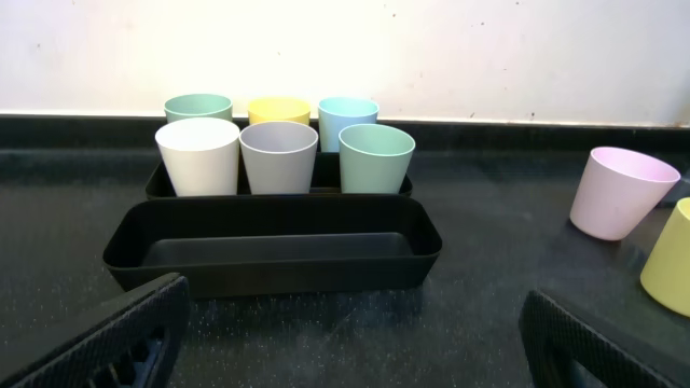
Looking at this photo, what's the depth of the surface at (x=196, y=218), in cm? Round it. 32 centimetres.
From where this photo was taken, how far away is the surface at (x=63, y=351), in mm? 62 millimetres.
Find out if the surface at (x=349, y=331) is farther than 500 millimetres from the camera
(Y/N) N.
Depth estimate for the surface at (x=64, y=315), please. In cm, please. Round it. 25 centimetres.
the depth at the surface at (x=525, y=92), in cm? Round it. 50 centimetres.
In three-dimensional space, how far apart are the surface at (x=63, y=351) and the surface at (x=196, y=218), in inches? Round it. 11 inches.
